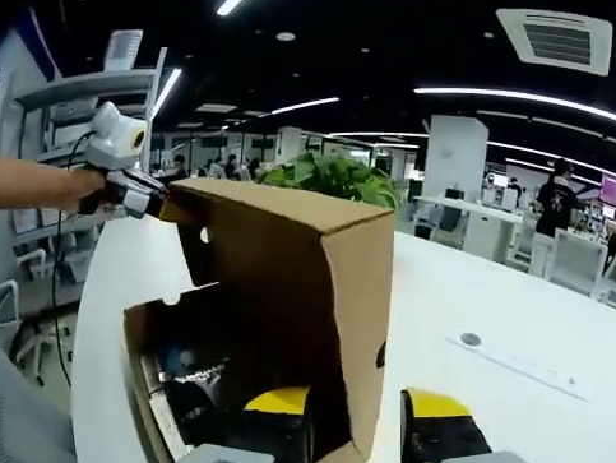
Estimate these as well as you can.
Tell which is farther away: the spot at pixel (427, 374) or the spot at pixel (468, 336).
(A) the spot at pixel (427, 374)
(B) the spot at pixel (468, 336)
B
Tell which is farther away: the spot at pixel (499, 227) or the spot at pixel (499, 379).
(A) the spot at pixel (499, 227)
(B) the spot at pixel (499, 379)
A
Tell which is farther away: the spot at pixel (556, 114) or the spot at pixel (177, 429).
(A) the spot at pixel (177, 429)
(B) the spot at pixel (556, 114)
B
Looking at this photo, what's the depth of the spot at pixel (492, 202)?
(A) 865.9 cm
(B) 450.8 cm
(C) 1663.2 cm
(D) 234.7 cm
B
